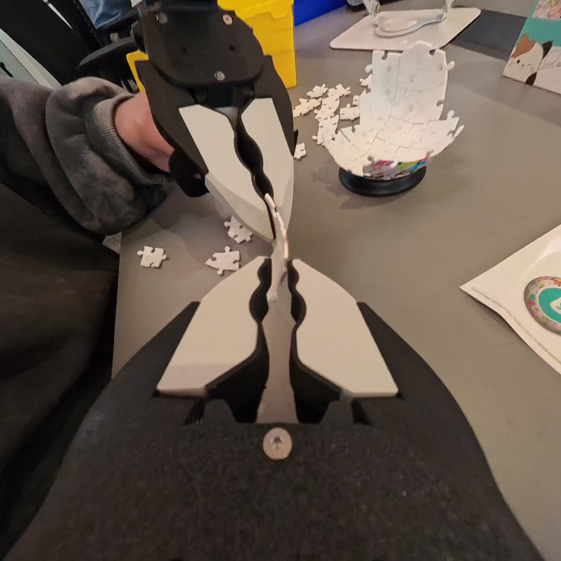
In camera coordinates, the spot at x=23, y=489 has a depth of twenty centimetres.
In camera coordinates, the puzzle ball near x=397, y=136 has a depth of twenty-seven centimetres.
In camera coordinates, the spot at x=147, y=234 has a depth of thirty centimetres.
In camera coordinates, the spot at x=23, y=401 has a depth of eighteen centimetres.
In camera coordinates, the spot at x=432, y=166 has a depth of twenty-six centimetres.
